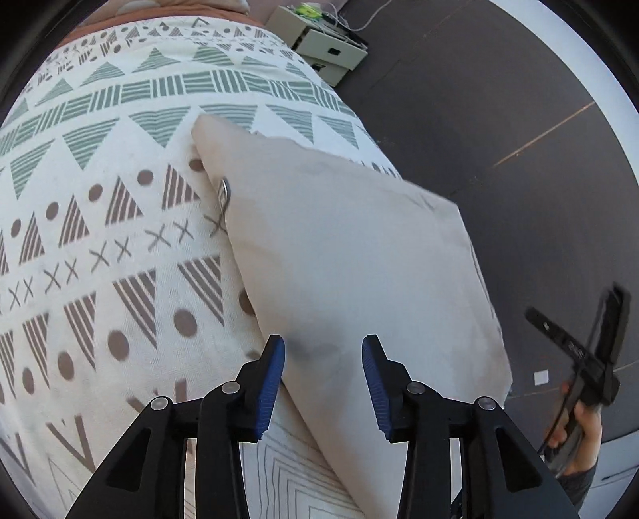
Camera distance of the beige garment located at (x=352, y=255)?
Somewhere near 186 mm.
Please report the distance between the lens and the bedspread located at (x=119, y=223).
It's 125 mm away.
does the spot at (x=381, y=462) sit further than 80 mm away from the lens
Yes or no?
Yes.
Does the spot at (x=348, y=232) fall at a range of less than 400 mm from the camera? Yes or no?
Yes.
By what amount is the spot at (x=370, y=117) deeper than the spot at (x=401, y=355)?
By about 922 mm.
Estimate the camera's range to the spot at (x=435, y=154).
Looks like 943 mm.
